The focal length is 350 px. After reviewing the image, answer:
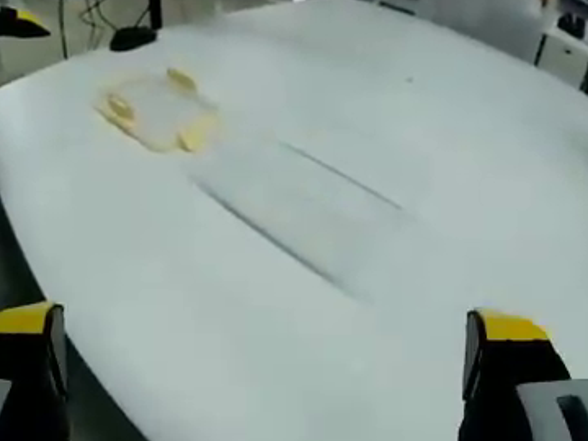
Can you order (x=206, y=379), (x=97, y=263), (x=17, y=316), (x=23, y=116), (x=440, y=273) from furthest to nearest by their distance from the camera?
(x=23, y=116), (x=440, y=273), (x=97, y=263), (x=206, y=379), (x=17, y=316)

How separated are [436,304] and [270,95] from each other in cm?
33.1

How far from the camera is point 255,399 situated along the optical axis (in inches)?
7.40

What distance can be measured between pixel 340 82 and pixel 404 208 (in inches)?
10.33

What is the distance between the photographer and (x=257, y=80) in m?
0.462

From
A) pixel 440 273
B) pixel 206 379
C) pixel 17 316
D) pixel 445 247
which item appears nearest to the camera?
pixel 17 316

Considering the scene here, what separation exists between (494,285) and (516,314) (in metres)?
0.035

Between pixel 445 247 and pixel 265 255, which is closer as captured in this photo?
pixel 265 255

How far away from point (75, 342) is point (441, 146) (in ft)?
1.394

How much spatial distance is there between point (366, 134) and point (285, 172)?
125 mm

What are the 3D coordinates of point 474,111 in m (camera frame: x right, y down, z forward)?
(0.295, -0.160, 0.483)

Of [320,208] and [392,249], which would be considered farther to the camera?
[320,208]

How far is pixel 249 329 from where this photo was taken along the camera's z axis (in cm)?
22.0

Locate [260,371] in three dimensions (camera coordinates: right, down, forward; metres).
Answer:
(-0.018, 0.095, 0.201)

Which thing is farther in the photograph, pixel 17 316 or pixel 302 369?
pixel 302 369

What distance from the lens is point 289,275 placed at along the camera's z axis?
0.253m

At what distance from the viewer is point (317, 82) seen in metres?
0.480

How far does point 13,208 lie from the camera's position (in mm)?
249

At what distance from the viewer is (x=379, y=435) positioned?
17.8cm

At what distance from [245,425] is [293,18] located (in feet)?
2.710

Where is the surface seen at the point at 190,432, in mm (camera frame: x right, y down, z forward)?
(-55, 126, 168)

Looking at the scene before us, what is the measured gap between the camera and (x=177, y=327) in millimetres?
212

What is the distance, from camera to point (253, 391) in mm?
192
